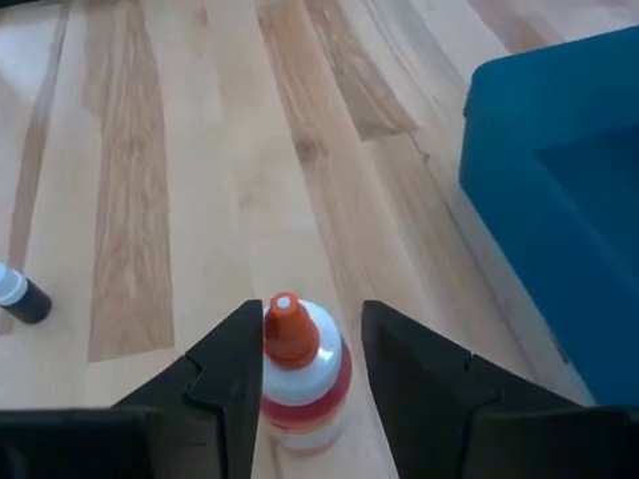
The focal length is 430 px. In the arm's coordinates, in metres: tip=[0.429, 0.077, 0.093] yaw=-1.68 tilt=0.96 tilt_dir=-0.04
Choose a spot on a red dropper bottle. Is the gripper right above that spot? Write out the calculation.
Red dropper bottle: pixel (300, 370)
Spot straight below the gripper: (312, 315)
Gap right in the picture: about -0.004 m
Gap up in the picture: about -0.010 m
Picture right, in the arm's axes = (cos(yaw), sin(yaw)) = (cos(-1.68), sin(-1.68)) = (-0.109, -0.994)
Picture up, in the arm's axes = (-sin(yaw), cos(yaw)) = (0.994, -0.109)
Move = gap right * picture right + gap up * picture up = -0.004 * (-0.109, -0.994) + (-0.010) * (0.994, -0.109) = (-0.010, 0.005) m
Goal = tip + move = (0.429, 0.077) + (-0.010, 0.005) = (0.419, 0.082) m
Distance to move = sqrt((-0.010)^2 + 0.005^2) = 0.011 m
Lined up (within 0.02 m)? 0.011 < 0.02, so yes
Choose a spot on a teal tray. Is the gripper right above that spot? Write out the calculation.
Teal tray: pixel (590, 173)
Spot straight below the gripper: (312, 315)
Gap right in the picture: about 0.168 m
Gap up in the picture: about 0.130 m
Picture right, in the arm's axes = (cos(yaw), sin(yaw)) = (cos(-1.68), sin(-1.68)) = (-0.109, -0.994)
Picture up, in the arm's axes = (-sin(yaw), cos(yaw)) = (0.994, -0.109)
Move = gap right * picture right + gap up * picture up = 0.168 * (-0.109, -0.994) + 0.130 * (0.994, -0.109) = (0.111, -0.181) m
Goal = tip + move = (0.429, 0.077) + (0.111, -0.181) = (0.540, -0.104) m
Distance to move = sqrt(0.111^2 + (-0.181)^2) = 0.212 m
Lined up (within 0.02 m)? 0.212 >= 0.02, so no
